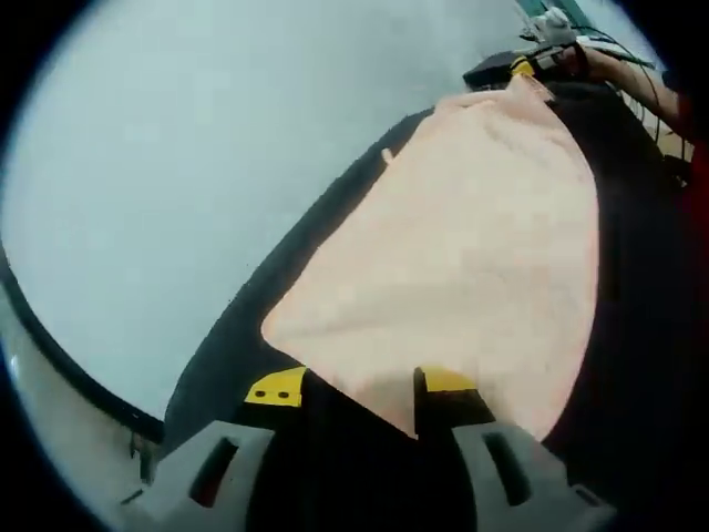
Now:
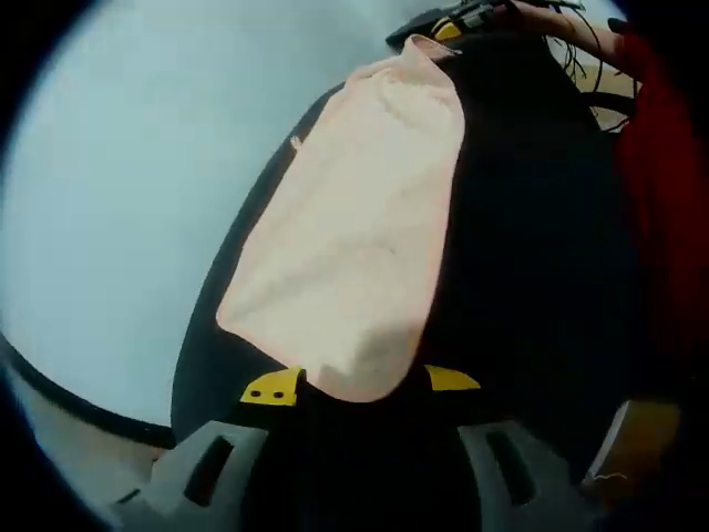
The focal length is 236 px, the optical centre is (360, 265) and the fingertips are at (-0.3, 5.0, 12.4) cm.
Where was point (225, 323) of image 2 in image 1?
[273, 339]
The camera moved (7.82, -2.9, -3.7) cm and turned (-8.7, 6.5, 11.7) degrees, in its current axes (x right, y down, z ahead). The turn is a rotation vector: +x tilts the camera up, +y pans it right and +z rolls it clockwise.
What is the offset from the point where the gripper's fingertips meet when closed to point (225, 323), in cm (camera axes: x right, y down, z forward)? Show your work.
Same point in image 1: (273, 339)
Lens distortion: too large to triangulate
Estimated depth: about 28.5 cm
Right of the camera: about -19.0 cm
Down from the camera: about 8.1 cm
Offset = (right, down, depth) - fingertips = (-19.0, 8.1, 28.5) - (-0.3, 5.0, 12.4) = (-18.7, 3.1, 16.1) cm
Would the fingertips close on that exact spot? no
